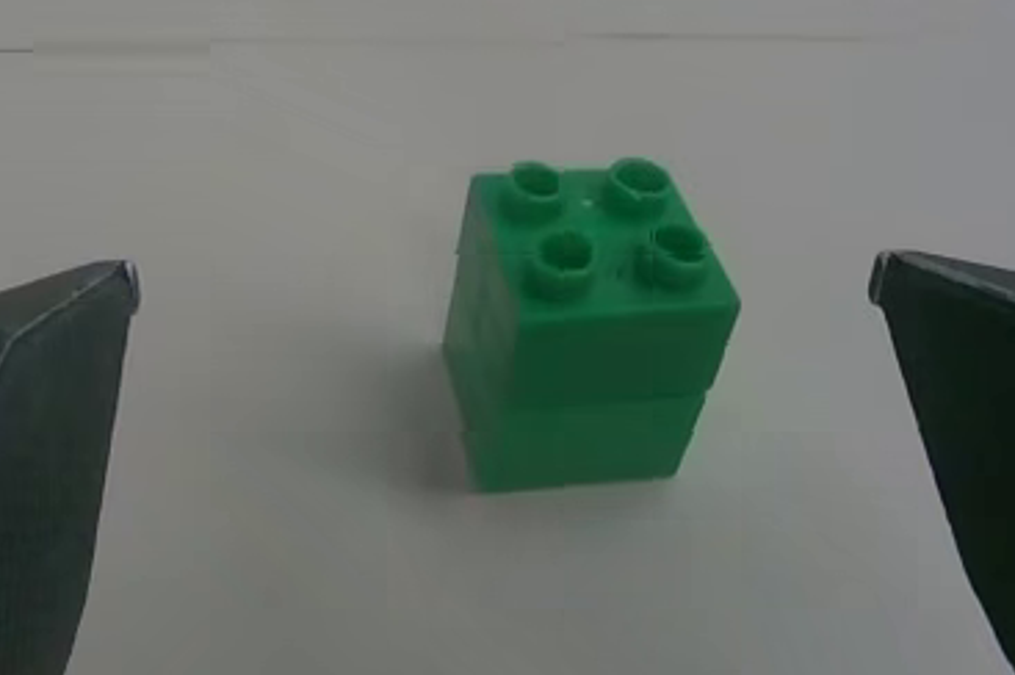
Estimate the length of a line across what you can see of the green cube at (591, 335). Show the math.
Real span ≈ 4.5 cm
Edges: (587, 168), (596, 483)
Span in the image = √((596 - 587)² + (483 - 168)²) = 315 px
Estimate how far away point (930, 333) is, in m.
0.09
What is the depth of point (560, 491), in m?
0.16
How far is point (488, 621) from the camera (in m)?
0.14
